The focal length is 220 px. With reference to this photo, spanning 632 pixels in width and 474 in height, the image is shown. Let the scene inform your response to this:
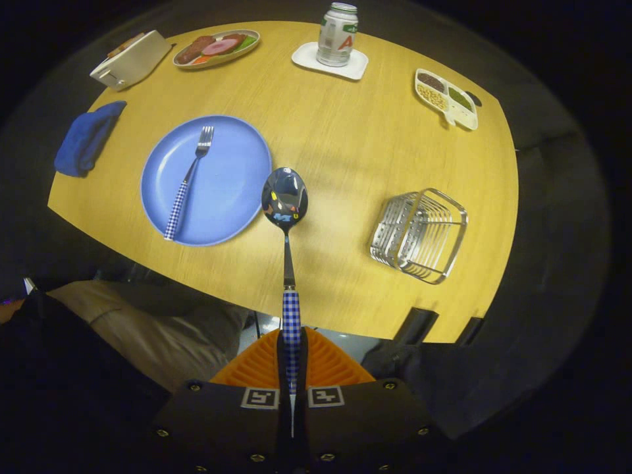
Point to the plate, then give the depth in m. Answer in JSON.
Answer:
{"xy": [226, 197], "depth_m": 0.272}

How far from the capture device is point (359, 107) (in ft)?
0.95

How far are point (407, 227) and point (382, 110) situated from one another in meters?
0.26

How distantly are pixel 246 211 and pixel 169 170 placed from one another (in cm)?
15.1

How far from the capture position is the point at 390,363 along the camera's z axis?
1090mm

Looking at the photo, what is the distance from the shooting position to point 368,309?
0.30 metres

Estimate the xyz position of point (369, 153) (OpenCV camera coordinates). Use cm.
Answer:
(8.2, -14.2, 29.4)

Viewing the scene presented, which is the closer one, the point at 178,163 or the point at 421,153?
the point at 178,163

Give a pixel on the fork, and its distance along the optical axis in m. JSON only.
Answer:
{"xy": [188, 179], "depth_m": 0.255}

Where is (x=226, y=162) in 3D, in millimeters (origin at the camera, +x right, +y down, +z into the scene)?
(-122, -123, 269)

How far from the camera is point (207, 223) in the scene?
26.6cm

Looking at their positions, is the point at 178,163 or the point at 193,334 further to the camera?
the point at 193,334

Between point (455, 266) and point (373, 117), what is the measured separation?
31.3cm

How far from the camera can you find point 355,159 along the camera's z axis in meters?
0.29

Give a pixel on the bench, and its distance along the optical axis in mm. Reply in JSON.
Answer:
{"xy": [355, 151], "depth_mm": 292}

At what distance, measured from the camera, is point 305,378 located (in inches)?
2.99

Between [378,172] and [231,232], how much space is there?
0.742ft

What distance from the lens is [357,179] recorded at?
11.55 inches

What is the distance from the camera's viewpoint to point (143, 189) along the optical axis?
235mm

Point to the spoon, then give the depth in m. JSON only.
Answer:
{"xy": [285, 197], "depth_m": 0.168}
